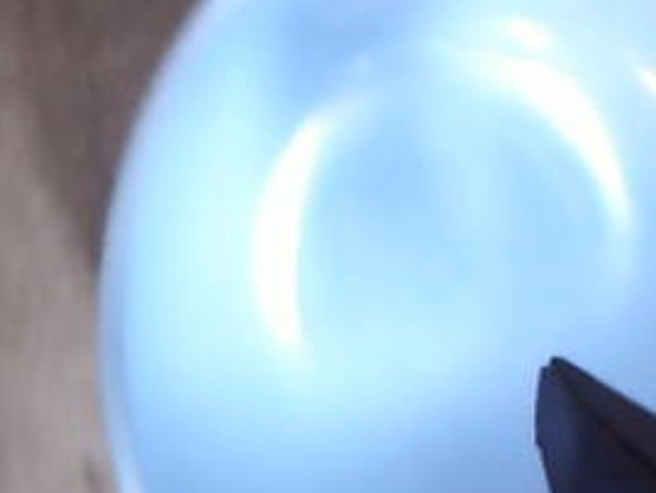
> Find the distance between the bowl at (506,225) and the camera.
around 199 millimetres
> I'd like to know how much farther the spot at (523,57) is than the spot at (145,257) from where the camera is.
around 45 millimetres
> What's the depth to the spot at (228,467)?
around 175 millimetres
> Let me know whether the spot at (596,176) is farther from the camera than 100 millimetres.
yep
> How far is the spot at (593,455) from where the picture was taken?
around 110 millimetres
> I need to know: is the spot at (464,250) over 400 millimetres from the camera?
nope
